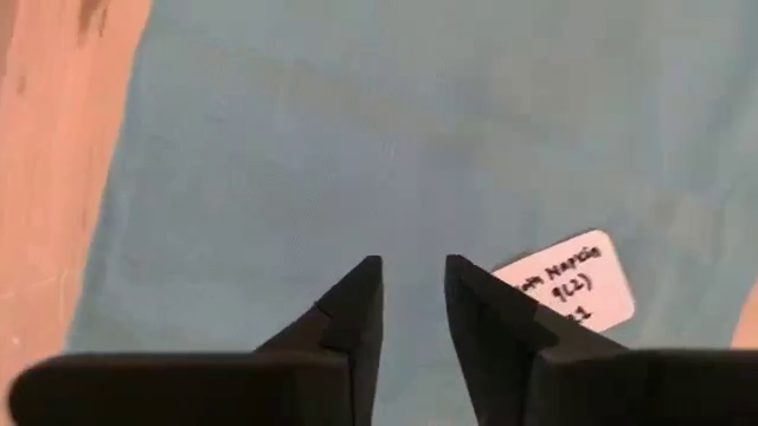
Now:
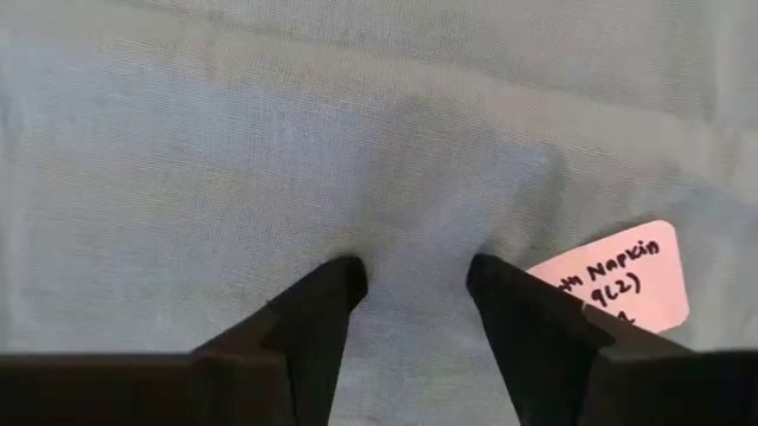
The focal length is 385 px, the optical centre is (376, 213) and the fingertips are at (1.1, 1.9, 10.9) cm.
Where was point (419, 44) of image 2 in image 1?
[449, 95]
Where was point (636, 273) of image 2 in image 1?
[586, 274]
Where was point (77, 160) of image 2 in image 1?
[181, 161]
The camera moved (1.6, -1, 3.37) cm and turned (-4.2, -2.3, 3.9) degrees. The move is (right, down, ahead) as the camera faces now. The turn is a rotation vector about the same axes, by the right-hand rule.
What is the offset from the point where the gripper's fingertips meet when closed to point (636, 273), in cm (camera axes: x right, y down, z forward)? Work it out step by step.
Same point in image 1: (586, 274)
Lens distortion: small
With the camera's turn undone = (586, 274) rotated by (4.2, 2.3, -3.9) degrees = (608, 231)
Shift in y = 231 − 273 = -42 px
Pixels from centre = 231 − 213 = 18 px
Depth = (focal length × move down − pixels from centre × move ahead) ÷ shift = (385 × (-1) − 18 × 3.37) ÷ (-42) = (-385 − 60.66) ÷ (-42) = -445.66 ÷ (-42) = 10.6 cm
Right of the camera = (x − centre x) × depth ÷ focal length = (636 − 376) × 10.6 ÷ 385 = 7.2 cm
Down from the camera = (y − centre y) × depth ÷ focal length = (273 − 213) × 10.6 ÷ 385 = 1.7 cm
From the fingertips = (right, down, depth) − fingertips = (7.2, 1.7, 10.6) − (1.1, 1.9, 10.9) = (6.1, -0.2, -0.3) cm
Between the fingers? no
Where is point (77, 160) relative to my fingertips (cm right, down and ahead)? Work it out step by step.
Same point in image 1: (181, 161)
Lens distortion: small
With the camera's turn undone = (181, 161) rotated by (4.2, 2.3, -3.9) degrees = (194, 146)
Shift in x = 194 − 77 = 117 px
Pixels from centre = 194 − 376 = -182 px
Depth = (focal length × move right − pixels from centre × move ahead) ÷ shift = (385 × 1.6 − (-182) × 3.37) ÷ 117 = (616 − (-613.34)) ÷ 117 = 1229.34 ÷ 117 = 10.5 cm
Right of the camera ≈ -8.3 cm
Down from the camera ≈ -1.5 cm
From the fingertips = (right, down, depth) − fingertips = (-8.3, -1.5, 10.5) − (1.1, 1.9, 10.9) = (-9.4, -3.4, -0.4) cm
Between the fingers? no
